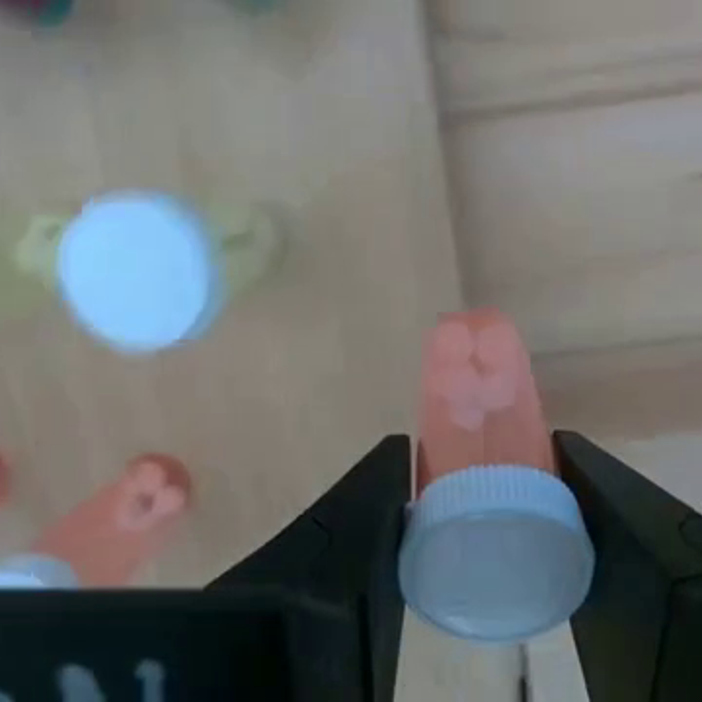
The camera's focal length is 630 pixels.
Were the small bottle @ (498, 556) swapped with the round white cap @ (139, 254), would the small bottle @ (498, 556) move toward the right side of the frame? No.
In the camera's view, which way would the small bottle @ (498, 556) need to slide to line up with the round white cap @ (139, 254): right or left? Left.
